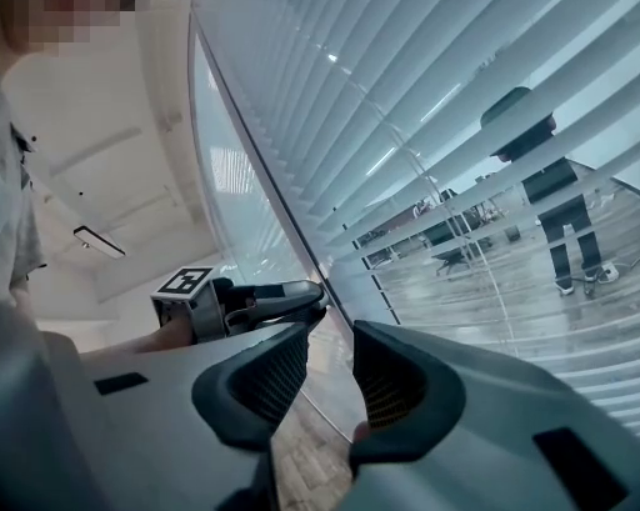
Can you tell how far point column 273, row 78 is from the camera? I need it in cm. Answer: 18.9 centimeters
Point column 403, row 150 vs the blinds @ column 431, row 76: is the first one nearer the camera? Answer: Nope
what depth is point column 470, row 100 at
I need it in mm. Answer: 68 millimeters
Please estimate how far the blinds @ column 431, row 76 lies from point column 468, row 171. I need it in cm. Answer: 6.6 centimeters
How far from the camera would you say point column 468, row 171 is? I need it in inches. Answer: 3.6 inches
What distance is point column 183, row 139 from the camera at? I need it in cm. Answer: 107.6 centimeters
